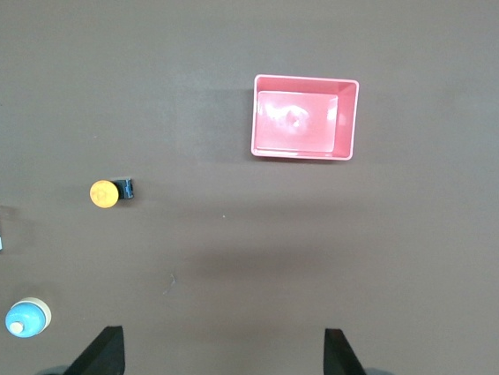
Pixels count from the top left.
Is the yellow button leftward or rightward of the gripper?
left
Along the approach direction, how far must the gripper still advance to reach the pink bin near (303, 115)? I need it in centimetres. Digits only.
39.8
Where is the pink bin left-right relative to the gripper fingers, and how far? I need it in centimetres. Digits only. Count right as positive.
+10.0
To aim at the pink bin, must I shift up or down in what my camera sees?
up
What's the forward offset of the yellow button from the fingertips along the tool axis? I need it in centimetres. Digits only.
31.8
